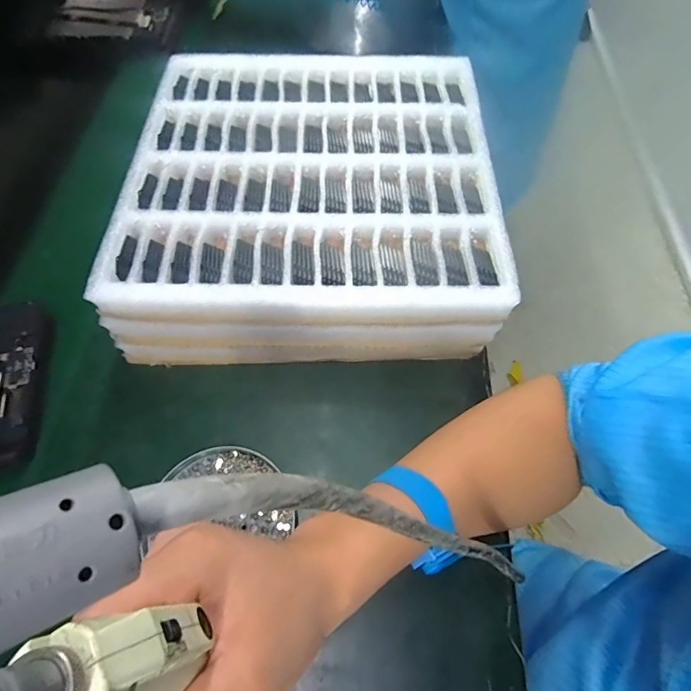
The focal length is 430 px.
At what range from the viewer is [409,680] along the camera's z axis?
0.304m

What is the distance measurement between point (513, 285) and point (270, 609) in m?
0.274

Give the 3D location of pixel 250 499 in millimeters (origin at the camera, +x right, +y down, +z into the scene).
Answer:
(-19, 31, 88)

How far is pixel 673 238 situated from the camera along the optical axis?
1.365 m

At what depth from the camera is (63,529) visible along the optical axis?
0.060m

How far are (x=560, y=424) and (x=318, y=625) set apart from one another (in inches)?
8.49

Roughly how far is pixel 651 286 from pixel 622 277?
0.092 metres

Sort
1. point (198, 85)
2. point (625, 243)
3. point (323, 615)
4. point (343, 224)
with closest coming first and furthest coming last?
point (323, 615), point (343, 224), point (198, 85), point (625, 243)

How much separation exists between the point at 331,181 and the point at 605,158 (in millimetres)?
1966

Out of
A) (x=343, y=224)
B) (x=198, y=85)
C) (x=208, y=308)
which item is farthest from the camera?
(x=198, y=85)

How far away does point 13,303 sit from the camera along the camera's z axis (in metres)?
0.423

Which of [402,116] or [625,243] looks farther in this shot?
[625,243]

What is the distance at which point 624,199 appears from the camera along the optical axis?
136.9cm

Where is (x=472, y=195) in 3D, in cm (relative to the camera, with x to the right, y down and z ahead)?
(11.5, -13.6, 39.2)

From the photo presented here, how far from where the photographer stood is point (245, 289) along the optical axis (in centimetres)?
34.0

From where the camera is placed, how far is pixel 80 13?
2.244 feet

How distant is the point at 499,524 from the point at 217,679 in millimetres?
198

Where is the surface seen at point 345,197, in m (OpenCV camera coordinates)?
(0.000, -0.134, 0.392)

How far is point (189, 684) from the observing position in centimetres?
17.3

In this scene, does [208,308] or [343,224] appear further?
[343,224]

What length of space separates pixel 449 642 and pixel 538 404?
18.4 cm

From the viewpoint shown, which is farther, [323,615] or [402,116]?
[402,116]

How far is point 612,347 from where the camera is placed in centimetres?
119.0
